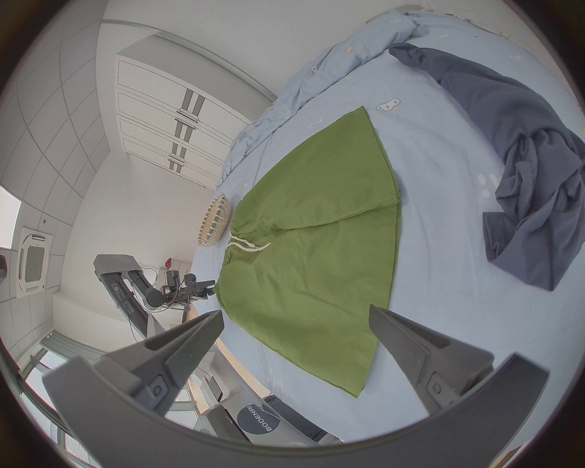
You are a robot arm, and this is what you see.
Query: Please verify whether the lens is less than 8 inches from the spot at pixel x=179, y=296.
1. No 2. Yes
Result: 1
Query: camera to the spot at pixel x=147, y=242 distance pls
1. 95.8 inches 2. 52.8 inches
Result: 1
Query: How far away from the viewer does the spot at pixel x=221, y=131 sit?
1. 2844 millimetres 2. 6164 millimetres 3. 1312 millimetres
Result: 3
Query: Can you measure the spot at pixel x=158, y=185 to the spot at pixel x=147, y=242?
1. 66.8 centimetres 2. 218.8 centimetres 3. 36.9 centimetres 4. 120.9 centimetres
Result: 4
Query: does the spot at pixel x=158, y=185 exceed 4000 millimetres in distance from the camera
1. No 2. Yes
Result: 1
